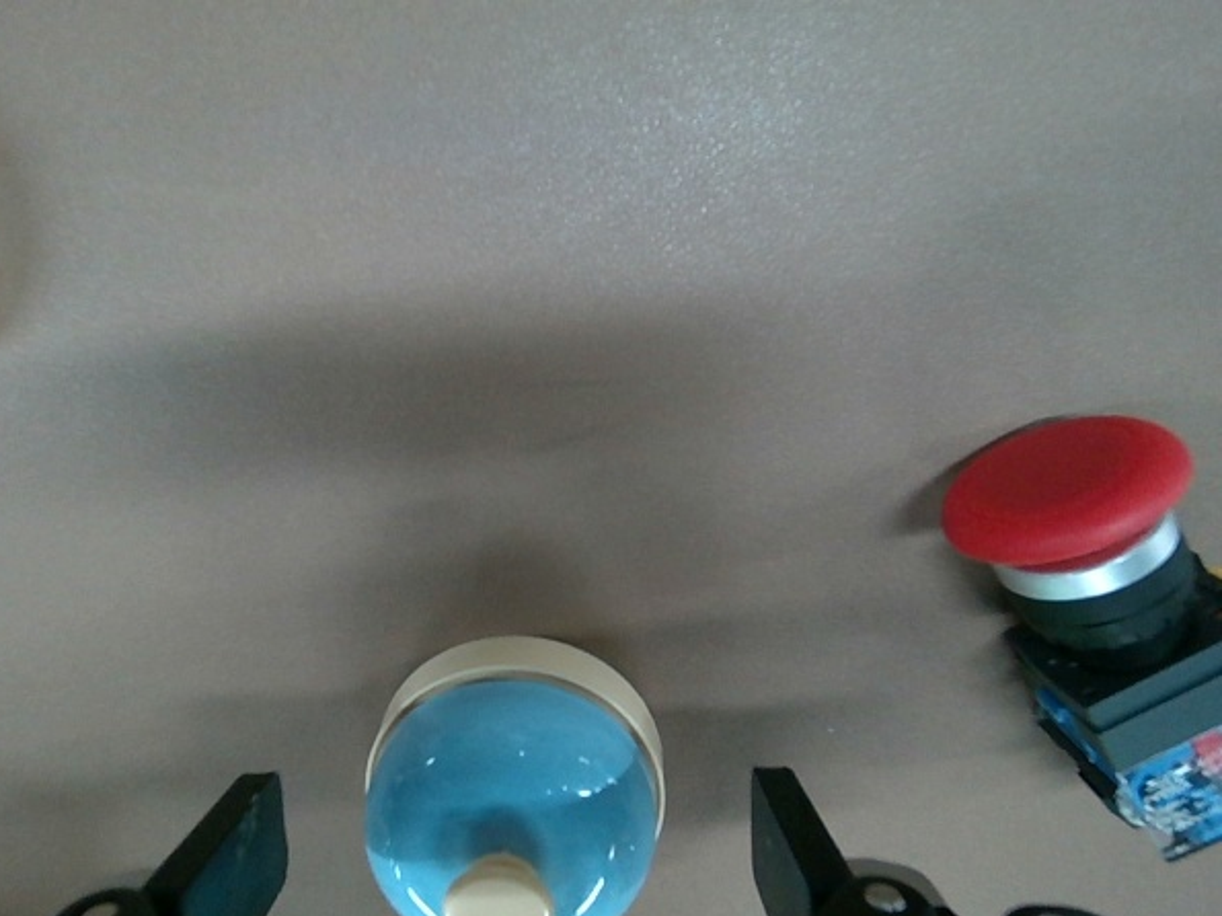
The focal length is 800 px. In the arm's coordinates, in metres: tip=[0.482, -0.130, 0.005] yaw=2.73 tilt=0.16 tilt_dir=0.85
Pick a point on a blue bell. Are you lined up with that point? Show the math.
Blue bell: pixel (516, 832)
Going straight down, the gripper lands at: (517, 785)
Error right in the image ≈ 0.002 m
Error up in the image ≈ 0.004 m
Image right, in the arm's axes = (cos(yaw), sin(yaw)) = (cos(2.73), sin(2.73)) = (-0.916, 0.400)
Image up, in the arm's axes = (-sin(yaw), cos(yaw)) = (-0.400, -0.916)
Move = error right × image right + error up × image up = 0.002 × (-0.916, 0.400) + 0.004 × (-0.400, -0.916) = (-0.003, -0.003) m
New position = tip + move = (0.482, -0.130) + (-0.003, -0.003) = (0.479, -0.133) m
Length of the move = √((-0.003)² + (-0.003)²) = 0.004 m
Lined up (within 0.02 m)? 0.004 < 0.02, so yes
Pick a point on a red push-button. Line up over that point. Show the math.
Red push-button: pixel (1087, 535)
Going straight down, the gripper lands at: (517, 785)
Error right in the image ≈ 0.094 m
Error up in the image ≈ 0.061 m
Image right, in the arm's axes = (cos(yaw), sin(yaw)) = (cos(2.73), sin(2.73)) = (-0.916, 0.400)
Image up, in the arm's axes = (-sin(yaw), cos(yaw)) = (-0.400, -0.916)
Move = error right × image right + error up × image up = 0.094 × (-0.916, 0.400) + 0.061 × (-0.400, -0.916) = (-0.111, -0.018) m
New position = tip + move = (0.482, -0.130) + (-0.111, -0.018) = (0.371, -0.148) m
Length of the move = √((-0.111)² + (-0.018)²) = 0.112 m
Lined up to begin with (within 0.02 m)? 0.112 ≥ 0.02, so no
